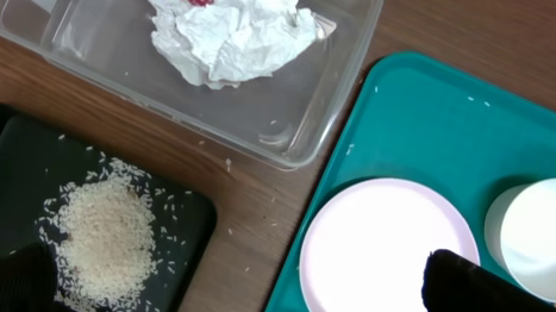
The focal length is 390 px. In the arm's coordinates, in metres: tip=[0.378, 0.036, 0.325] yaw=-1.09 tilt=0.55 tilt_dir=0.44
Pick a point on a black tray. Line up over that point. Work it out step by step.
Black tray: pixel (14, 162)
Spot straight below the gripper: (231, 186)
Offset right in the image ≈ -0.239 m
Offset up in the image ≈ 0.022 m
Image right, in the arm's axes = (cos(yaw), sin(yaw)) = (cos(-1.09), sin(-1.09)) = (0.462, -0.887)
Image up, in the arm's axes = (-sin(yaw), cos(yaw)) = (0.887, 0.462)
Move = offset right × image right + offset up × image up = -0.239 × (0.462, -0.887) + 0.022 × (0.887, 0.462) = (-0.091, 0.222) m
Target = tip + move = (0.378, 0.036) + (-0.091, 0.222) = (0.287, 0.258) m
Distance to move = √((-0.091)² + 0.222²) = 0.240 m
Lined up already (within 0.02 m)? 0.240 ≥ 0.02, so no
